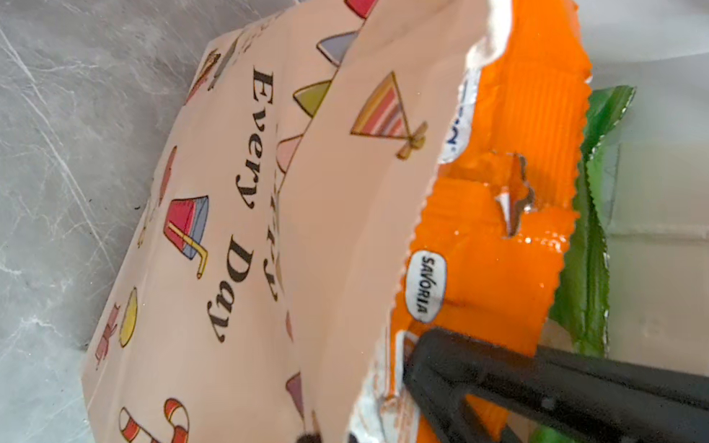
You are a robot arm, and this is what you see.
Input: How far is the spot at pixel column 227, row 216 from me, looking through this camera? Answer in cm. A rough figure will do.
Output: 15 cm.
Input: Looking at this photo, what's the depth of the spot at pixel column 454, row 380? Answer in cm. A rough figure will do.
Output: 12 cm.
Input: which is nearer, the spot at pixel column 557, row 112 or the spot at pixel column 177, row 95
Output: The spot at pixel column 557, row 112.
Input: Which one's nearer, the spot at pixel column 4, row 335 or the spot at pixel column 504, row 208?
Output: The spot at pixel column 504, row 208.
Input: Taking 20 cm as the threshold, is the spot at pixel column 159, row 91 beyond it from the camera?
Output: Yes.
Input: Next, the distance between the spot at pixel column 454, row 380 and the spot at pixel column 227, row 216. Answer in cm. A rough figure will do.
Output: 8 cm.
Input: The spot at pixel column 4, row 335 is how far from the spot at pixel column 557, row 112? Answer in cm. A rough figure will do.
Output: 32 cm.
